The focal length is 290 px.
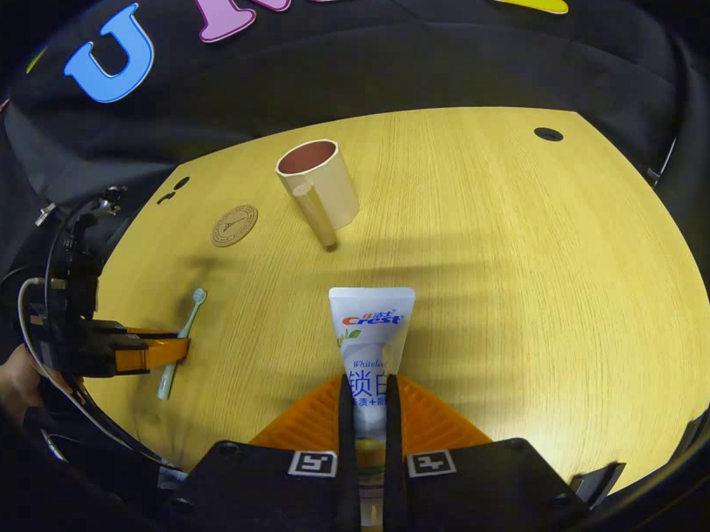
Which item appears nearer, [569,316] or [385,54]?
[569,316]

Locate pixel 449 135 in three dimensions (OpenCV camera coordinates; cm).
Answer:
(16.8, -26.4, 42.8)

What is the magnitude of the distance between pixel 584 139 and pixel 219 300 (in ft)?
2.28

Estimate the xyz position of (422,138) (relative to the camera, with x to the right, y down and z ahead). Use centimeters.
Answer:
(11.9, -25.7, 44.2)

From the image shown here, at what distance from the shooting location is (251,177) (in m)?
0.52

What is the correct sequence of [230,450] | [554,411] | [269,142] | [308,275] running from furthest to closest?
[269,142] > [308,275] > [554,411] > [230,450]

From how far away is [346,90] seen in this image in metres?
0.46

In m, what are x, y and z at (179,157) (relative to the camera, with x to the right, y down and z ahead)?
(-0.524, -0.357, 0.650)

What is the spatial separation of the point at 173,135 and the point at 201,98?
185 millimetres

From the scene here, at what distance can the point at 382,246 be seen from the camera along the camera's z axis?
32.7 centimetres

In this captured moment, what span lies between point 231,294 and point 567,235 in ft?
1.43

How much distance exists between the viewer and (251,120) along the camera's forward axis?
0.54 m

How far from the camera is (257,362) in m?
0.28

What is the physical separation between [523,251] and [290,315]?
274 mm

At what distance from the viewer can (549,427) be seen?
0.16 meters

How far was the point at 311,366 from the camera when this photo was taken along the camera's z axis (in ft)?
0.87

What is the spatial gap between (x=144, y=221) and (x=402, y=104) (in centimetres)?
71.2

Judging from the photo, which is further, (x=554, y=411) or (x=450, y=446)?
(x=554, y=411)

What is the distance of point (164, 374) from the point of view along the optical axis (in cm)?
28.5

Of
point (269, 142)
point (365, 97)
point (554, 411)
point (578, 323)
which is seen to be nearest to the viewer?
point (554, 411)

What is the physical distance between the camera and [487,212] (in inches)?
12.37

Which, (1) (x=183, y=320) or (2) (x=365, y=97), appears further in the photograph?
(2) (x=365, y=97)

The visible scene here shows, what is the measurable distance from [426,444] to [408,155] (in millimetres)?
446
